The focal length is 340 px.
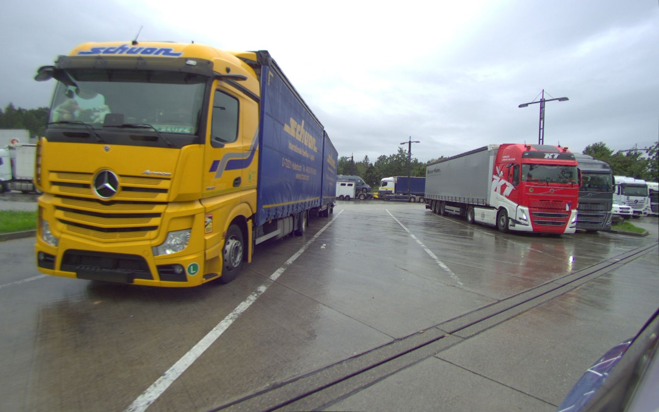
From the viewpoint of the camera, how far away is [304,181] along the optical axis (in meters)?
10.5

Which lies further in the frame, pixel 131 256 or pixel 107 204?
pixel 107 204

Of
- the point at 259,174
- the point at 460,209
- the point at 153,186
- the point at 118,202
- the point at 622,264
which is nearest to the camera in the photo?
the point at 153,186

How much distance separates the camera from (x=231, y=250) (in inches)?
214

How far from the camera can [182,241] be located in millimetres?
4563

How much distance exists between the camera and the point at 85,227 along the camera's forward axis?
4449 mm

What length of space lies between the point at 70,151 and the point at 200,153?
1721 mm

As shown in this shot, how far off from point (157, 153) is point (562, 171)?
16312 millimetres

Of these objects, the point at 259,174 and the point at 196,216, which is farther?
the point at 259,174

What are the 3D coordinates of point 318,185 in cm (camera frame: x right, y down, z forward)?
(-27, -64, 1331)

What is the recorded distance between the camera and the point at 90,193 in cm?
440

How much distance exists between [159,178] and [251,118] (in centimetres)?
209

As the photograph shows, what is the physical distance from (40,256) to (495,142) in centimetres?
1723

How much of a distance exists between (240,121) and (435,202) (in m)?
23.9

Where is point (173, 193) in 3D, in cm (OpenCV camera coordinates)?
(-192, -10, 430)

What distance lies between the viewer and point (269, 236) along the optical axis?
7.36 m

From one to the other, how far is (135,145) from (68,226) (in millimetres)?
1449

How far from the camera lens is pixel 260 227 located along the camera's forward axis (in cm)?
712

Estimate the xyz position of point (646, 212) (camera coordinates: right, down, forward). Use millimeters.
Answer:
(30481, 981, 32299)

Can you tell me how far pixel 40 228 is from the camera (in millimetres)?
4627

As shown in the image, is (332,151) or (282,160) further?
(332,151)

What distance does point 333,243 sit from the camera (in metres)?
9.95

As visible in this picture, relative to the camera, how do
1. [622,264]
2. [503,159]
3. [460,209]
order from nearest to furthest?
[622,264] < [503,159] < [460,209]
